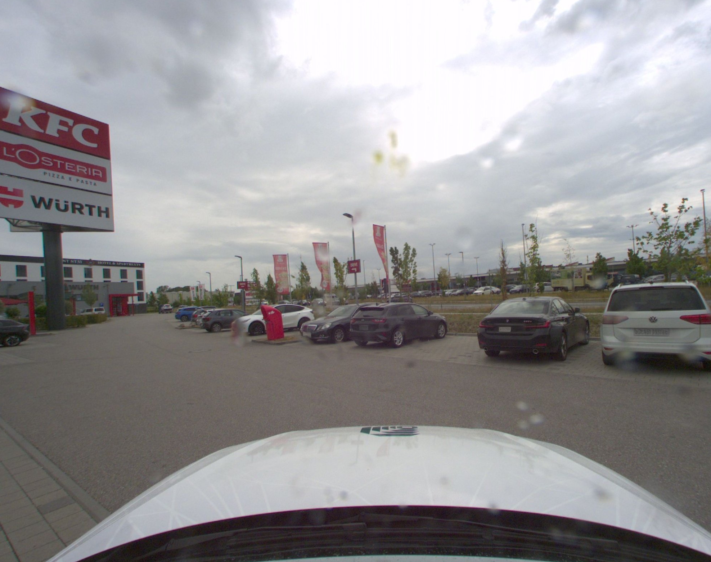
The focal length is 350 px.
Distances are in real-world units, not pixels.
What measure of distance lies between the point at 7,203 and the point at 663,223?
142 feet

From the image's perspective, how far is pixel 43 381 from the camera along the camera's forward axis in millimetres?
8944

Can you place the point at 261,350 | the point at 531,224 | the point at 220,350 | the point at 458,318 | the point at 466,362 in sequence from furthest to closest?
1. the point at 458,318
2. the point at 531,224
3. the point at 220,350
4. the point at 261,350
5. the point at 466,362

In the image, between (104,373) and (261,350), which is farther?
(261,350)

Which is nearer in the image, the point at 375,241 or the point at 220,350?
the point at 220,350

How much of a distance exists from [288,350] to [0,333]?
1813cm

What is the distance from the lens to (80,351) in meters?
15.7

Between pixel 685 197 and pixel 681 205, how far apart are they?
0.28 m

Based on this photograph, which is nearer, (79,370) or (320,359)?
(320,359)

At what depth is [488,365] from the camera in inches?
293

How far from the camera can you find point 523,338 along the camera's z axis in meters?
7.13

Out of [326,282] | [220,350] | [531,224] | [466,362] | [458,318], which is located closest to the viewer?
[466,362]

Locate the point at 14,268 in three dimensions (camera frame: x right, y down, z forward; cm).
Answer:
(-7478, -260, 8448)

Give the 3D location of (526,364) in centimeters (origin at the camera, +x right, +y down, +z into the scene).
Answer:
(371, 178, 717)

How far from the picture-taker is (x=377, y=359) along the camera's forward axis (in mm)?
8983

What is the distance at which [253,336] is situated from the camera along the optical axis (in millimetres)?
18540

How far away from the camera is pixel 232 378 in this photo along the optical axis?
7.72 metres

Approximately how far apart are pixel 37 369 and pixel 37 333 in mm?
26700

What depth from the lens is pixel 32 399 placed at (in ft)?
22.9

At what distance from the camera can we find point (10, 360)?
14.1m

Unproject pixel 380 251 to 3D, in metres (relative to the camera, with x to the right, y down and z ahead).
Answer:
(1.80, -1.93, 23.28)

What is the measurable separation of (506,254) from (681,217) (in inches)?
541

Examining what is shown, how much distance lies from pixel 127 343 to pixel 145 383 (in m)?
13.2
